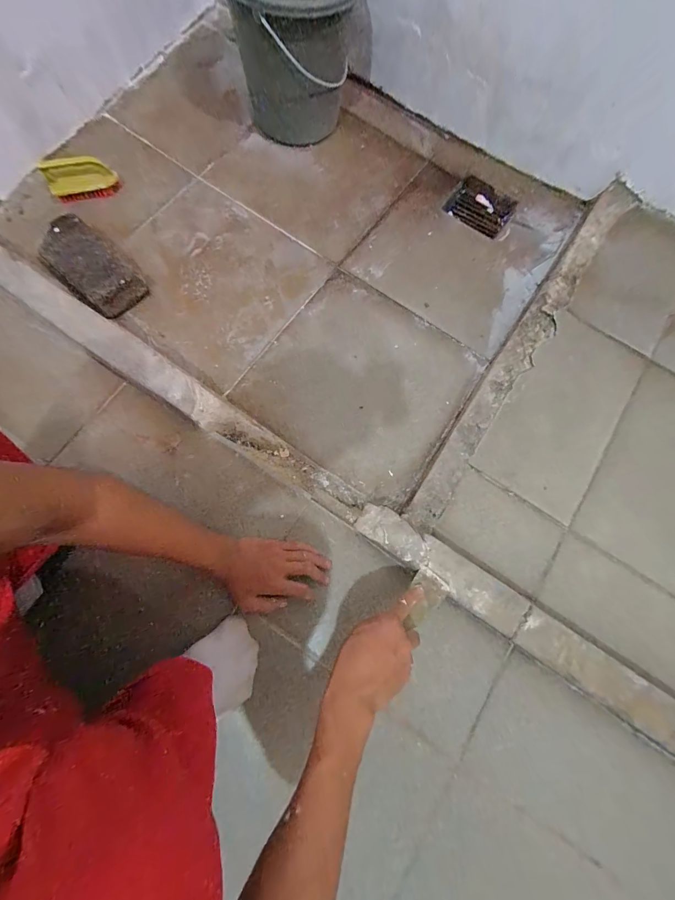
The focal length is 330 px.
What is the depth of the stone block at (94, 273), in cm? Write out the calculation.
Edges: (50, 222), (138, 303)
True size across the view ≈ 24.2 cm
Apparent size = √((138 − 50)² + (303 − 222)²) = 120 px
Distance = focal length × true size ÷ apparent size = 330 × 24.2 ÷ 120 = 66.5 cm
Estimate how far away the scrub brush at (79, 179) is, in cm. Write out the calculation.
Edges: (46, 183), (117, 173)
True size across the view ≈ 15.7 cm
Apparent size = √((117 − 46)² + (183 − 173)²) = 72 px
Distance = focal length × true size ÷ apparent size = 330 × 15.7 ÷ 72 = 72.0 cm
